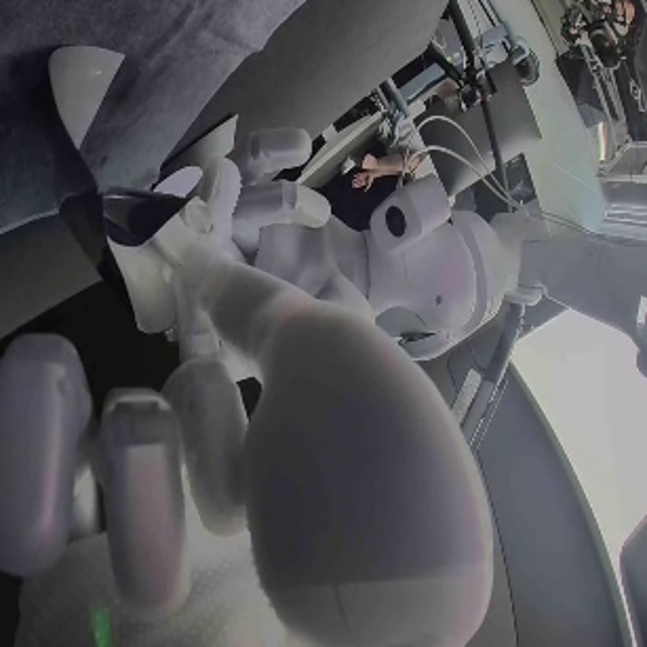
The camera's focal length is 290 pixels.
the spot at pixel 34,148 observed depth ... 9.0 centimetres
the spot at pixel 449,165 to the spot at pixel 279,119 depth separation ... 85.8 centimetres
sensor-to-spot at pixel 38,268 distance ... 16.4 centimetres
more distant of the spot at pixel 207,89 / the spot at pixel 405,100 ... The spot at pixel 405,100
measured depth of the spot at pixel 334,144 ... 133.7 centimetres
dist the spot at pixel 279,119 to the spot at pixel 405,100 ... 97.7 centimetres
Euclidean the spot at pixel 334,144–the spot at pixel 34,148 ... 141.4 centimetres
